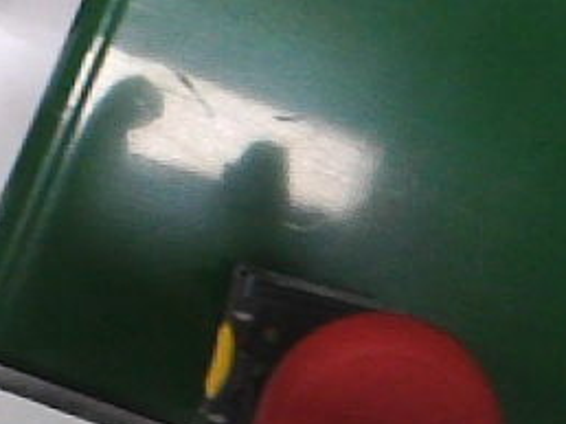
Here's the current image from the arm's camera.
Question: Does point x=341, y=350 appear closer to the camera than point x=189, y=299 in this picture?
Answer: yep

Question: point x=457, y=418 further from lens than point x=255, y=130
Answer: nope

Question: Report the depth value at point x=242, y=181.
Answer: Point x=242, y=181 lies at roughly 23.4 cm from the camera.

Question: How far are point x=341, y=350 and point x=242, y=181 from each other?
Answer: In the real scene, point x=341, y=350 and point x=242, y=181 are separated by 11.0 cm, point to point.

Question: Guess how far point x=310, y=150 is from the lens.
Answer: The depth at point x=310, y=150 is 23.6 cm.

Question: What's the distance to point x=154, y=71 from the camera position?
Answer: The photo places point x=154, y=71 at a depth of 22.9 cm.

